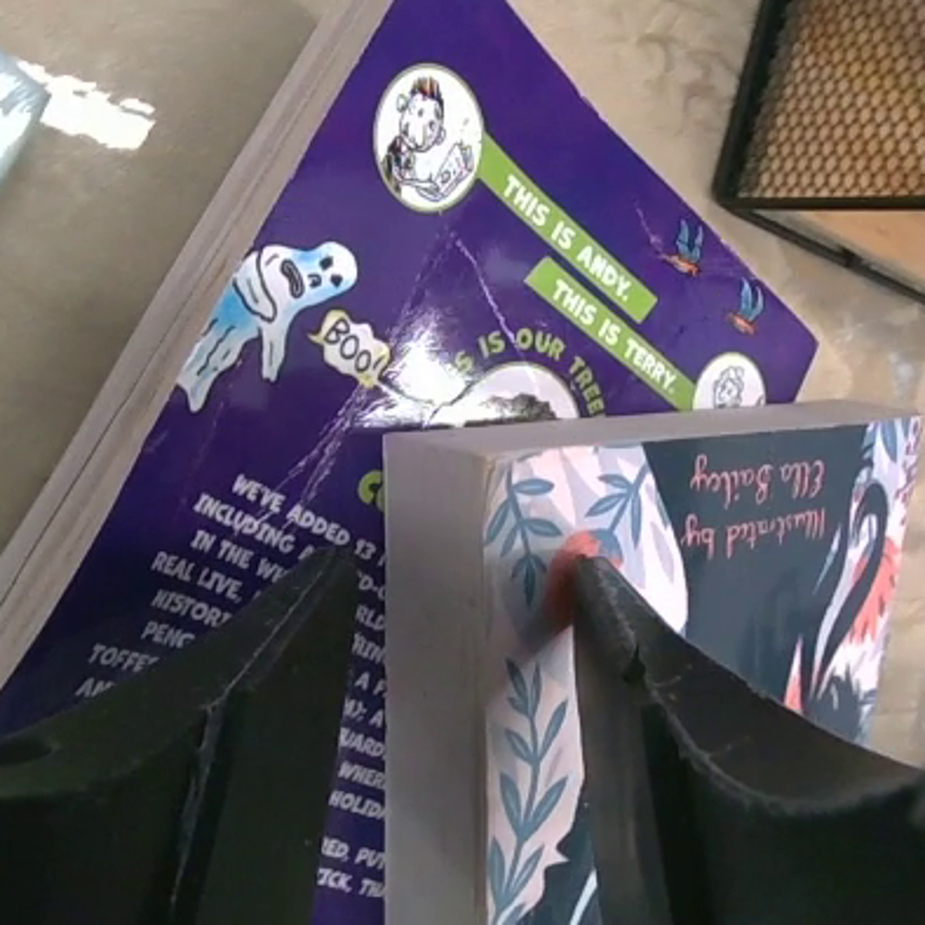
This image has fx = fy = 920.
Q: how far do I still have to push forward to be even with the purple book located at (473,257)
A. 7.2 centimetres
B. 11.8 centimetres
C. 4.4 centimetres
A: C
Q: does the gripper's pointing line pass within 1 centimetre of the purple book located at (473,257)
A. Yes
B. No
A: B
